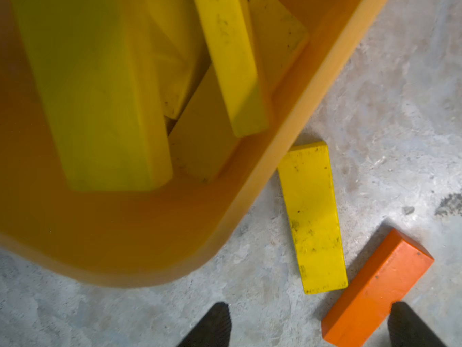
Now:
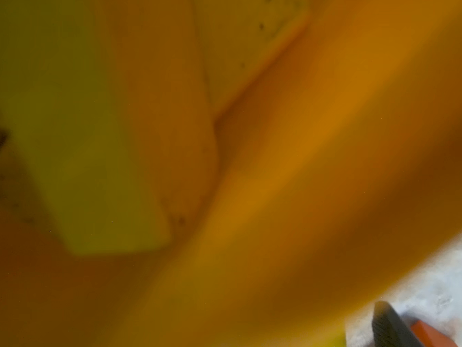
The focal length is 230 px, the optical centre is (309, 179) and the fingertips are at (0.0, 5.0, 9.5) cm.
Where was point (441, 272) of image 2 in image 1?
[402, 188]
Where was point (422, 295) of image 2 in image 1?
[392, 208]
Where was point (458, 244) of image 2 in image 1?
[410, 166]
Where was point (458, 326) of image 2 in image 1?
[423, 233]
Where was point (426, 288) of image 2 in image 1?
[394, 201]
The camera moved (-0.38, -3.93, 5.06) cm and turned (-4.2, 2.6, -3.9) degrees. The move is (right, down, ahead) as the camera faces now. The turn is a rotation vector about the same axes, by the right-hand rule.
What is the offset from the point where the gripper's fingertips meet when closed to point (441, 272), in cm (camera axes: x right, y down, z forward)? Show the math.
Match in image 1: (402, 188)
Lens distortion: small
Without the rotation = (402, 188) rotated by (4.2, -2.6, 3.9) degrees = (390, 177)
Shift in y = 177 - 272 = -95 px
Pixels from centre = 177 - 179 = -2 px
Depth = (focal length * move down - pixels from centre * move ahead) / shift = (230 * (-3.93) - (-2) * 5.06) / (-95) = (-903.9 - (-10.12)) / (-95) = -893.78 / (-95) = 9.4 cm
Right of the camera: about 5.4 cm
Down from the camera: about 3.6 cm
Offset = (right, down, depth) - fingertips = (5.4, 3.6, 9.4) - (0.0, 5.0, 9.5) = (5.4, -1.4, -0.1) cm
Would the fingertips close on that exact spot? no
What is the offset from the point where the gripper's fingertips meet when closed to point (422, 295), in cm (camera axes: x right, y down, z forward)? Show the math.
Match in image 1: (392, 208)
Lens distortion: small
Without the rotation = (392, 208) rotated by (4.2, -2.6, 3.9) degrees = (378, 196)
Shift in y = 196 - 295 = -99 px
Pixels from centre = 196 - 179 = 17 px
Depth = (focal length * move down - pixels from centre * move ahead) / shift = (230 * (-3.93) - 17 * 5.06) / (-99) = (-903.9 - 86.02) / (-99) = -989.92 / (-99) = 10.0 cm
Right of the camera: about 4.9 cm
Down from the camera: about 4.8 cm
Offset = (right, down, depth) - fingertips = (4.9, 4.8, 10.0) - (0.0, 5.0, 9.5) = (4.9, -0.2, 0.5) cm
Would the fingertips close on that exact spot? maybe
